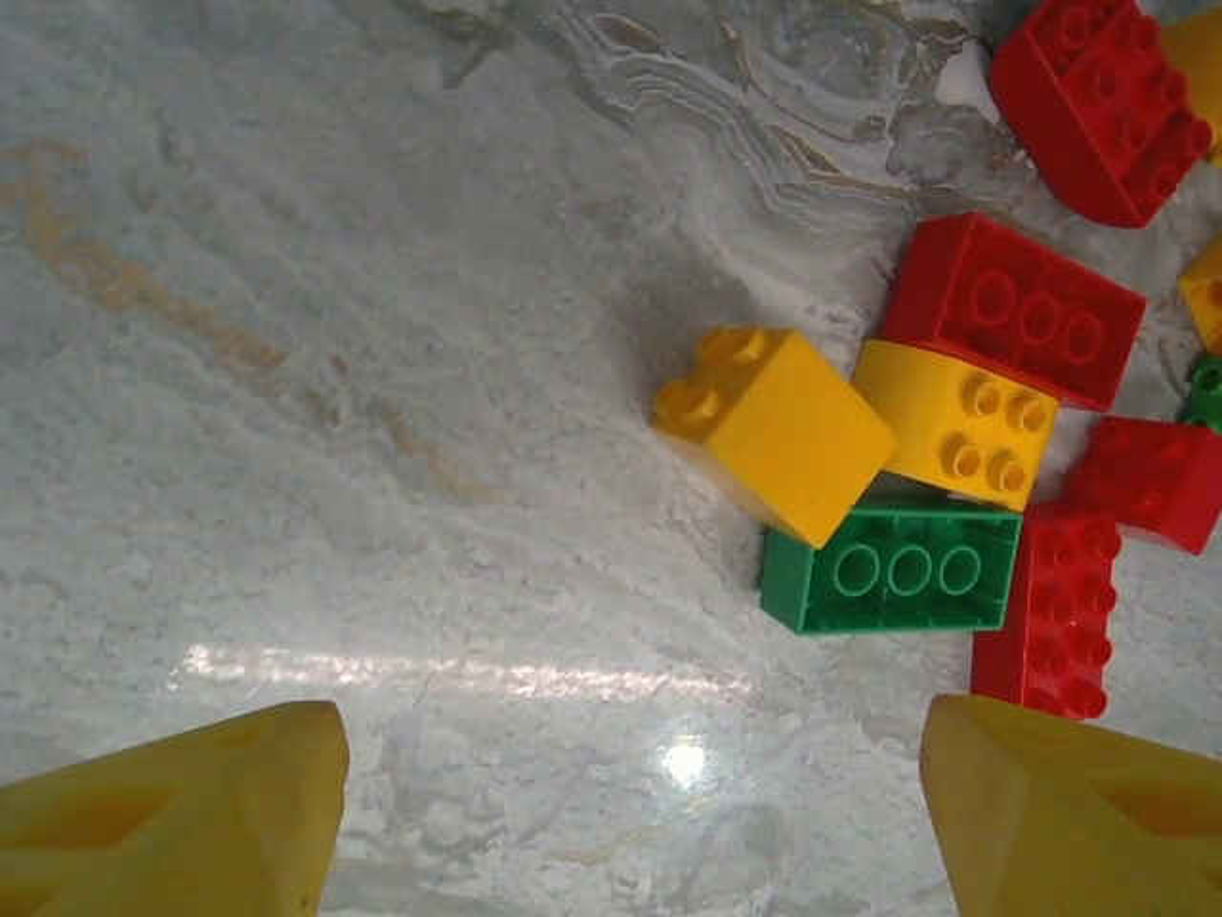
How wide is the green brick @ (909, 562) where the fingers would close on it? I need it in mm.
34 millimetres
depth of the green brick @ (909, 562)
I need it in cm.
19.1 centimetres
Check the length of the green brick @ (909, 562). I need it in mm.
68 millimetres
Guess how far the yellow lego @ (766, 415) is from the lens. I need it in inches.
6.1 inches
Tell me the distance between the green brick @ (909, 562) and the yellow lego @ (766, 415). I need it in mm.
66 millimetres
